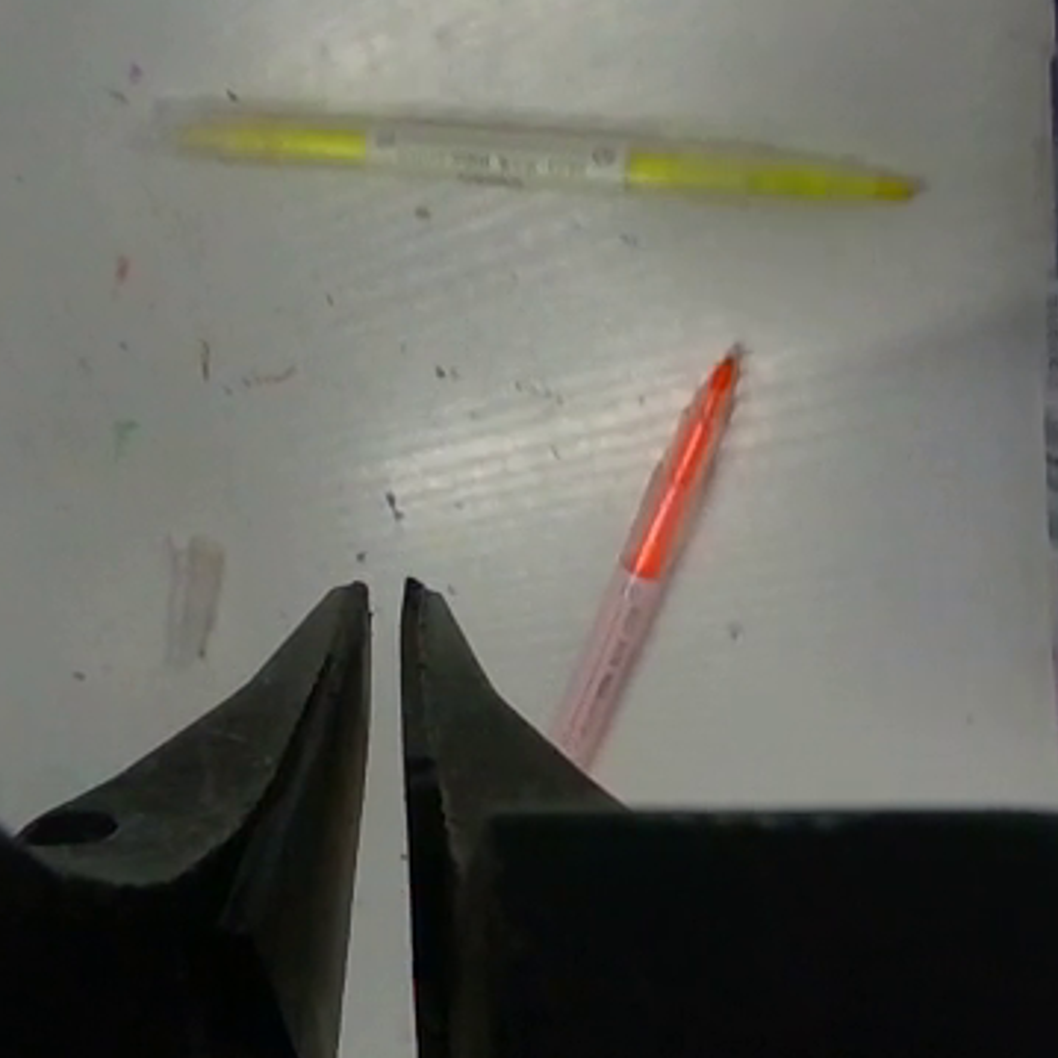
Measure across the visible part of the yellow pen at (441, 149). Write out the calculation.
Actual span ≈ 14.1 cm
Edge pixels: (171, 130), (918, 184)
Span in pixels = sqrt((918 - 171)^2 + (184 - 130)^2) = 749 px
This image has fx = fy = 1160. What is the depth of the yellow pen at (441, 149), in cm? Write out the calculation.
Distance from the camera = focal length * actual span / span in pixels = 1160 * 14.1 / 749 = 21.8 cm
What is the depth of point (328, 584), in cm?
26.5
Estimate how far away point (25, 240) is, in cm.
26.0
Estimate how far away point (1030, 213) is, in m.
0.181
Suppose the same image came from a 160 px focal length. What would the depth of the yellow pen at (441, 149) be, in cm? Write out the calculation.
Distance from the camera = focal length * actual span / span in pixels = 160 * 14.1 / 749 = 3.0 cm
